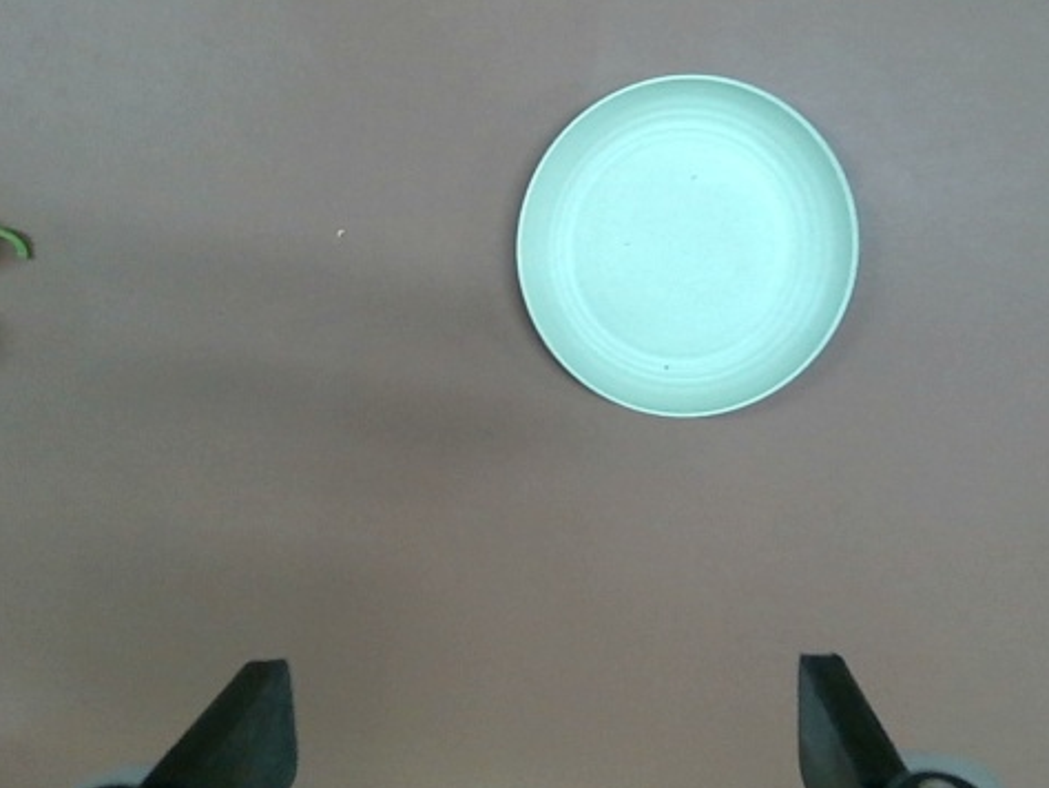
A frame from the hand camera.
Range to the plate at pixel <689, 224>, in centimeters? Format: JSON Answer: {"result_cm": 58.1}
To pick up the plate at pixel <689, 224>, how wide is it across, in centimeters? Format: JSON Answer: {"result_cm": 22.6}
